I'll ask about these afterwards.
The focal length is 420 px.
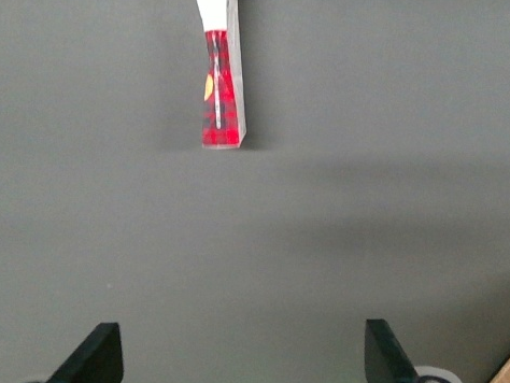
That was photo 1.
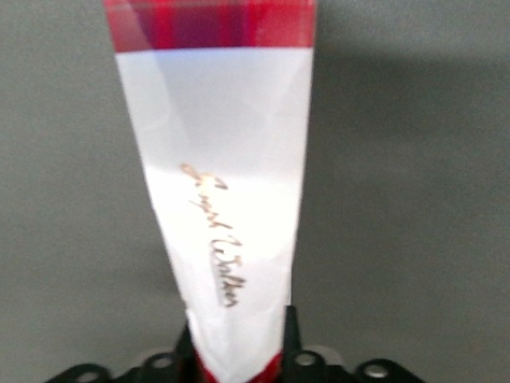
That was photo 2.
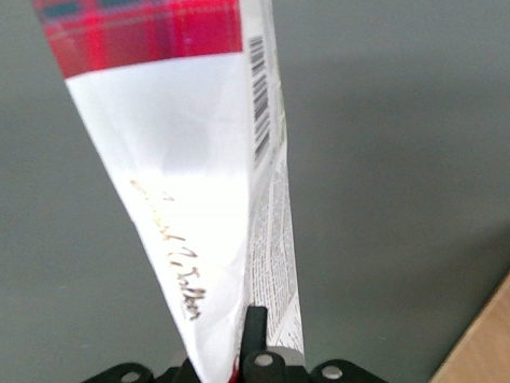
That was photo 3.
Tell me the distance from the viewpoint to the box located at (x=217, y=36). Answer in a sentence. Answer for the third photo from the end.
The box located at (x=217, y=36) is at a depth of 16.1 in.
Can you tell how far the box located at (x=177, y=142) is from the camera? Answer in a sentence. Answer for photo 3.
The box located at (x=177, y=142) lies at roughly 3.7 in from the camera.
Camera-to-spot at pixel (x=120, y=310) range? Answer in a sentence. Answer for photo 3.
The depth of the spot at pixel (x=120, y=310) is 23.1 in.
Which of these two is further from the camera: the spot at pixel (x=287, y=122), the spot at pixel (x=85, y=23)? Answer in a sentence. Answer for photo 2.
Comparing the spot at pixel (x=85, y=23) and the spot at pixel (x=287, y=122), the more distant object is the spot at pixel (x=85, y=23).
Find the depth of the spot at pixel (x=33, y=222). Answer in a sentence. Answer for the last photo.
Seen from the camera, the spot at pixel (x=33, y=222) lies at a depth of 21.5 in.
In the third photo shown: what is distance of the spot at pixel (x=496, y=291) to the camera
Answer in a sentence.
The spot at pixel (x=496, y=291) sits 21.8 in from the camera.
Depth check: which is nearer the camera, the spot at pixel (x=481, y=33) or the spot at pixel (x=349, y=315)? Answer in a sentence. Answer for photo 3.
Comparing the spot at pixel (x=481, y=33) and the spot at pixel (x=349, y=315), the smaller distance from the camera belongs to the spot at pixel (x=481, y=33).
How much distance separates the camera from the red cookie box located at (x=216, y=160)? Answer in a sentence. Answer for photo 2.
The camera sees the red cookie box located at (x=216, y=160) at a depth of 3.5 in.
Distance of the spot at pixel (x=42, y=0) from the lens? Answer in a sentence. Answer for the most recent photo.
Looking through the camera, the spot at pixel (x=42, y=0) is about 3.3 in away.
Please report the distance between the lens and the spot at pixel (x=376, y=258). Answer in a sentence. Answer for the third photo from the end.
The distance between the lens and the spot at pixel (x=376, y=258) is 22.3 in.
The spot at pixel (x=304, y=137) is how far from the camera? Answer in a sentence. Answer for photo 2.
Seen from the camera, the spot at pixel (x=304, y=137) lies at a depth of 3.6 in.
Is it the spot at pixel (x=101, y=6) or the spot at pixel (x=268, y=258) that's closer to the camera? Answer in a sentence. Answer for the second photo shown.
Comparing the spot at pixel (x=101, y=6) and the spot at pixel (x=268, y=258), the smaller distance from the camera belongs to the spot at pixel (x=268, y=258).
